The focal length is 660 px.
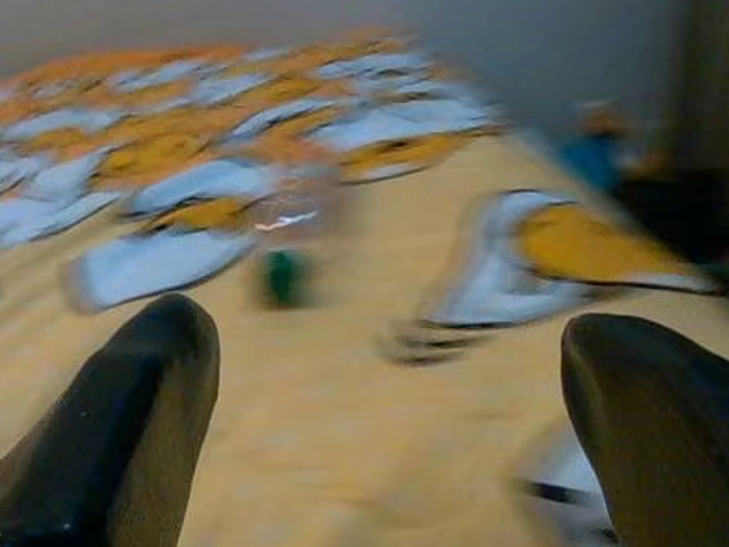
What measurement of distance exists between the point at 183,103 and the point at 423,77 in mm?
324

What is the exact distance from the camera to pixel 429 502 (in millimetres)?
270

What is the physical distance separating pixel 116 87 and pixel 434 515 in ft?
3.175

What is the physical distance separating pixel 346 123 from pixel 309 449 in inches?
17.17

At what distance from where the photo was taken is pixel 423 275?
0.384 metres

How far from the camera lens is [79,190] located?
23.97 inches

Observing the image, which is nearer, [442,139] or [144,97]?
[442,139]

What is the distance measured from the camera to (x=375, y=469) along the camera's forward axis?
0.920 ft

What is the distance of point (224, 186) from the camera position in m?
0.542

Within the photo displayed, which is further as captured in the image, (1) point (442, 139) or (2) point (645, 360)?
(1) point (442, 139)

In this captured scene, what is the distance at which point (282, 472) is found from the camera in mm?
284

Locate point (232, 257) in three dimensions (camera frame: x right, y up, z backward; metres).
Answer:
(-0.086, 0.010, -0.428)

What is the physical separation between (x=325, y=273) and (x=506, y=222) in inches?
4.78

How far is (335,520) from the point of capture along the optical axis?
26.9cm

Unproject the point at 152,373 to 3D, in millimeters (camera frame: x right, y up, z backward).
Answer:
(-24, -11, -74)

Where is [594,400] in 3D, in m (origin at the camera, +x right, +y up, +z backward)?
(0.033, -0.019, -0.098)

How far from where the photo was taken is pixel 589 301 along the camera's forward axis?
1.138ft

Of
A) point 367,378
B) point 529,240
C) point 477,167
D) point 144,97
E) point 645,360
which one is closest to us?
point 645,360

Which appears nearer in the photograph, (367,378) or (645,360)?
(645,360)

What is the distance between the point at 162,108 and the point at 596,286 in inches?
27.30

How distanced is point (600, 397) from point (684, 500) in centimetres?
2.3

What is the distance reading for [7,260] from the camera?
0.468m

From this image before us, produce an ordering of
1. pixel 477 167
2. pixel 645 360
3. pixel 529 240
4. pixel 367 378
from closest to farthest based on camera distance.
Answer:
pixel 645 360 → pixel 367 378 → pixel 529 240 → pixel 477 167
